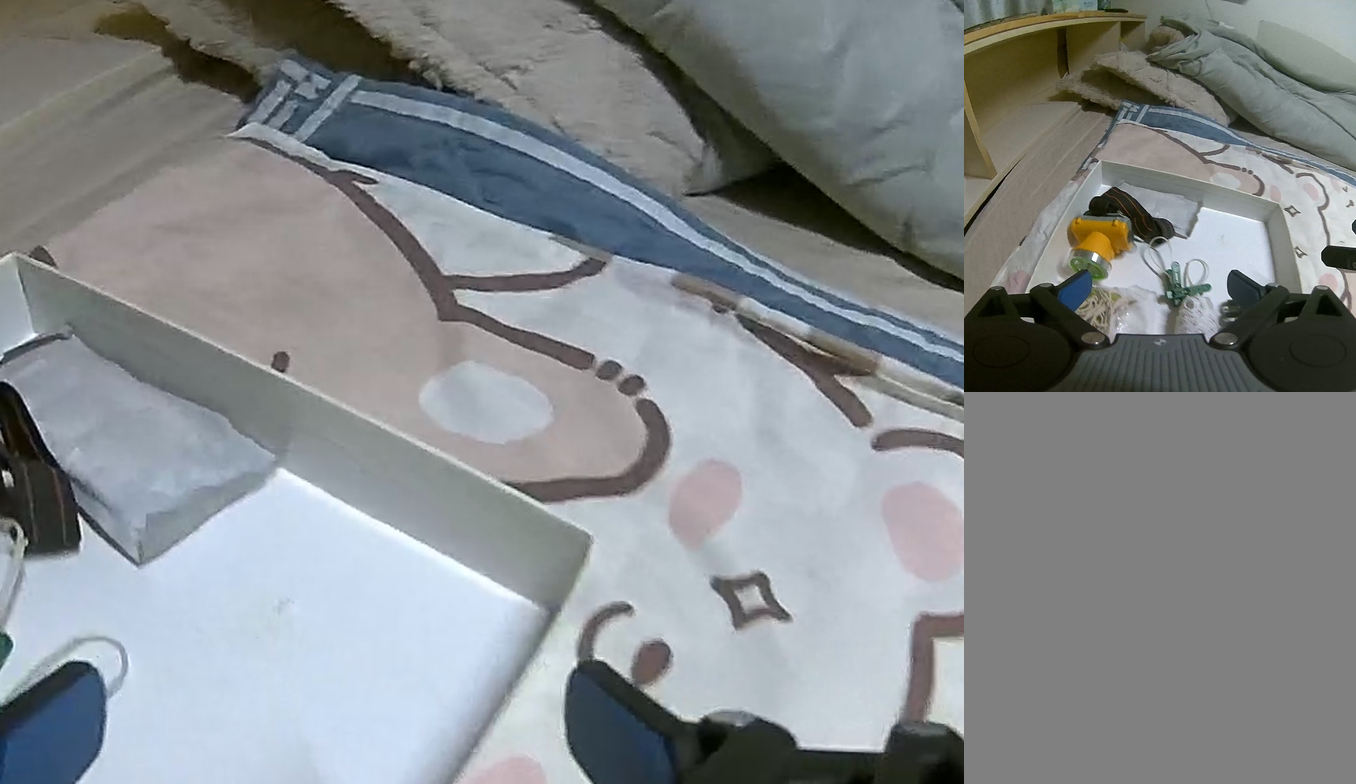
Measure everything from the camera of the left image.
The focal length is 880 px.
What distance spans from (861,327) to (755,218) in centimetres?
15.0

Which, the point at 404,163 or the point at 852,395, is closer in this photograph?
the point at 852,395

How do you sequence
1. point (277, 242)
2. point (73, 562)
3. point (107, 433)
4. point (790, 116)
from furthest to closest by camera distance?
1. point (790, 116)
2. point (277, 242)
3. point (107, 433)
4. point (73, 562)

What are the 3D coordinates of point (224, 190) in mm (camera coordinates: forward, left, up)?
(507, 152, 123)

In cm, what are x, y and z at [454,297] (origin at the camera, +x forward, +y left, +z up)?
(46.4, 1.3, 5.0)

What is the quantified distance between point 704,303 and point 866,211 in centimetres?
19.6

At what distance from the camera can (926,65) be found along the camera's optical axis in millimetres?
519

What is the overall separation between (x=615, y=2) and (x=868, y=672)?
433 mm

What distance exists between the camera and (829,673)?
1.036 ft

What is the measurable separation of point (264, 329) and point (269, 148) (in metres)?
0.16

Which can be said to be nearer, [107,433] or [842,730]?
[842,730]

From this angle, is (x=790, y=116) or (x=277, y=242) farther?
(x=790, y=116)

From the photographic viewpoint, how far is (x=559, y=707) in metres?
0.31

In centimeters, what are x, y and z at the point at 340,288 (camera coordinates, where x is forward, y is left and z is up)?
(46.6, 7.5, 5.5)

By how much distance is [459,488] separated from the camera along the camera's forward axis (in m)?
0.33

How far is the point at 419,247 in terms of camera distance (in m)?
0.49

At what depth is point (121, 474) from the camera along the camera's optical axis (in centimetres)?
33.9

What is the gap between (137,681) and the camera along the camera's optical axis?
290 mm

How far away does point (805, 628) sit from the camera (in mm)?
332

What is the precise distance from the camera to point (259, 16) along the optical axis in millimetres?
627

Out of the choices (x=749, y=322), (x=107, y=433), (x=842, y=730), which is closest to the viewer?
(x=842, y=730)

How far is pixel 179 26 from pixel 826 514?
1.942 feet

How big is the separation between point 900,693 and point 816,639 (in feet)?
0.14
